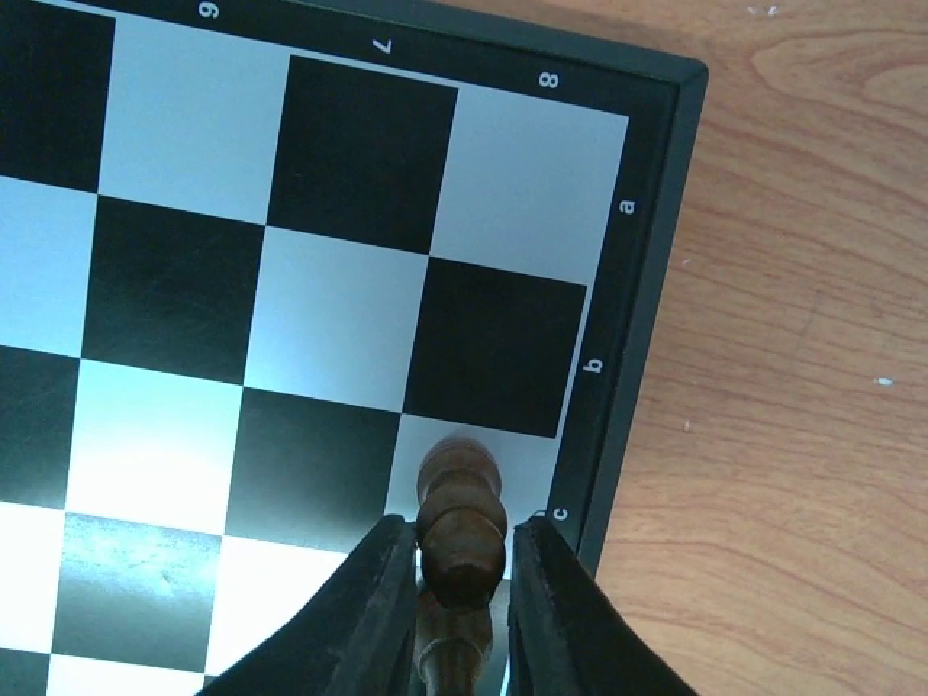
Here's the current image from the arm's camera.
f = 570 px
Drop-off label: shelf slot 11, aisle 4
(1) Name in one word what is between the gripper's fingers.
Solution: Piece
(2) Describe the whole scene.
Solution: A chessboard with black and white squares and a dark labelled border lies on a wood-grain surface. Two dark gripper fingers reach in from the bottom, with a brown, rounded chess piece between them near the board's edge. Part of another brown shape is visible just below that piece.
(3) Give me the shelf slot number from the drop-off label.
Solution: The shelf slot is 11.
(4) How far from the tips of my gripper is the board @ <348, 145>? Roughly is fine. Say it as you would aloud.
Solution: seventy-six millimetres
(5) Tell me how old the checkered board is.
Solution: Can't tell from the photo.
